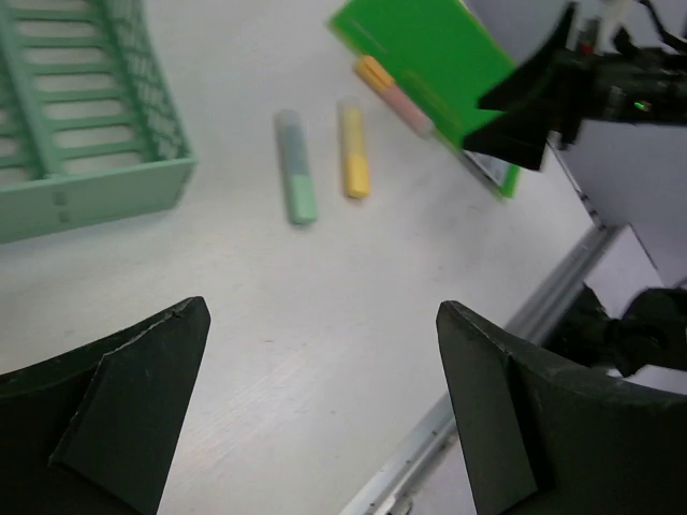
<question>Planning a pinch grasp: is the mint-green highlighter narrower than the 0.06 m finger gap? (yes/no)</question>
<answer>Yes.</answer>
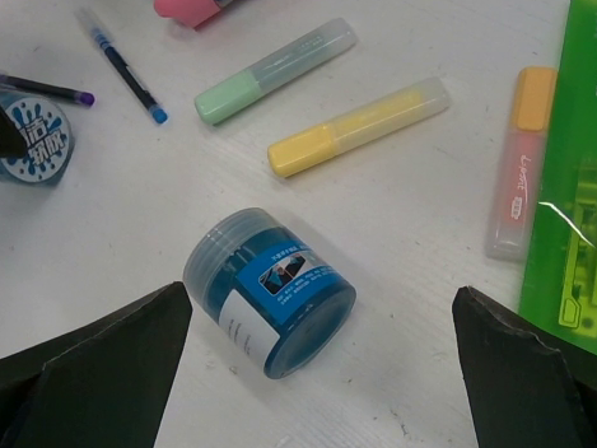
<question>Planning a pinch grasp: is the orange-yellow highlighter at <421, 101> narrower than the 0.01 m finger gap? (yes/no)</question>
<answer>No.</answer>
